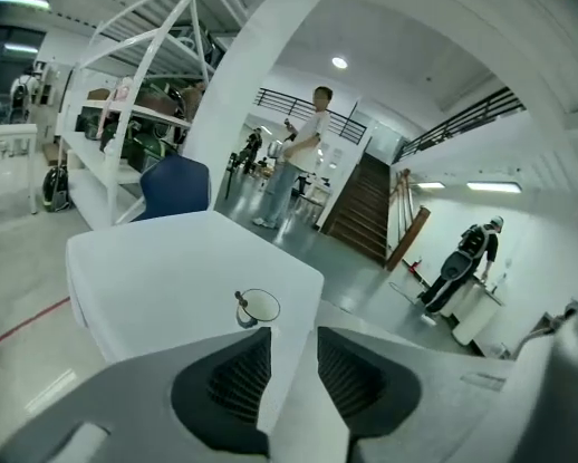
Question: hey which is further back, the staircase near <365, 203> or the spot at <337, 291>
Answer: staircase near <365, 203>

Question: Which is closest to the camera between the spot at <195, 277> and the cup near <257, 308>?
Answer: cup near <257, 308>

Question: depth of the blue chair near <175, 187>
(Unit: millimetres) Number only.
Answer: 890

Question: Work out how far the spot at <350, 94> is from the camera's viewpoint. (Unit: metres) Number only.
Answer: 4.59

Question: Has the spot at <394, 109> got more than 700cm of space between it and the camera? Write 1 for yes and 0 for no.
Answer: 0

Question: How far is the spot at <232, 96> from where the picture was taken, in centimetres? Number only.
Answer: 92

